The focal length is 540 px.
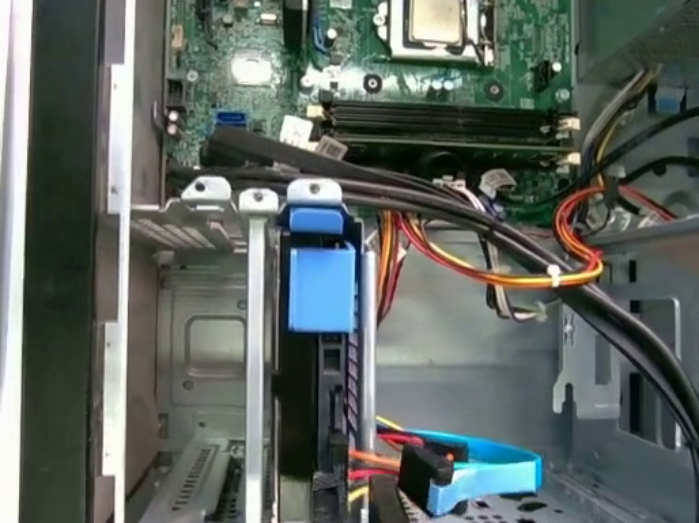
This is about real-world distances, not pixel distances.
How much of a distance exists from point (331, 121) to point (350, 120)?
0.44 inches

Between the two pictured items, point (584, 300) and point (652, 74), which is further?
point (652, 74)

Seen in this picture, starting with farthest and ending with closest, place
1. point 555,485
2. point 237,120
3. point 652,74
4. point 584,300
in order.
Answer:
point 652,74
point 237,120
point 555,485
point 584,300

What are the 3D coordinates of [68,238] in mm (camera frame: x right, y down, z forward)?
(-78, -6, 146)

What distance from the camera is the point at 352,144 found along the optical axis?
0.291 meters

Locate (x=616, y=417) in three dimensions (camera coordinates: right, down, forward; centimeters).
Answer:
(14.0, 8.2, 28.4)

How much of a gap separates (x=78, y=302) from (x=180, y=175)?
14.7 centimetres

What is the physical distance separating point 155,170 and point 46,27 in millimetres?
132

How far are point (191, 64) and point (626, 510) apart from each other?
332mm

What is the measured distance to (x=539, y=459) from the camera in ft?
0.540

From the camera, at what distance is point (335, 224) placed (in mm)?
170

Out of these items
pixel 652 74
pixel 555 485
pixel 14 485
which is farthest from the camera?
pixel 652 74

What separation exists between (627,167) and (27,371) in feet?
1.150

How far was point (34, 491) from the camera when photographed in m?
0.139

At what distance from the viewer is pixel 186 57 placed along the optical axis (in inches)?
12.19

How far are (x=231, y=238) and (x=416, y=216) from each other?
0.089m

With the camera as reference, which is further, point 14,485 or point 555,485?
point 555,485

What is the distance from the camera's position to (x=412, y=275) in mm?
335

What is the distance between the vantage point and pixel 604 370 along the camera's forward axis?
284 millimetres

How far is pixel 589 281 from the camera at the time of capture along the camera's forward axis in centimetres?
24.7

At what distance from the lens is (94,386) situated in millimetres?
146

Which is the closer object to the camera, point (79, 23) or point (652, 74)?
point (79, 23)

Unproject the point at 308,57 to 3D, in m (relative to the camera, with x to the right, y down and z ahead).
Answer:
(-0.025, -0.119, 0.319)
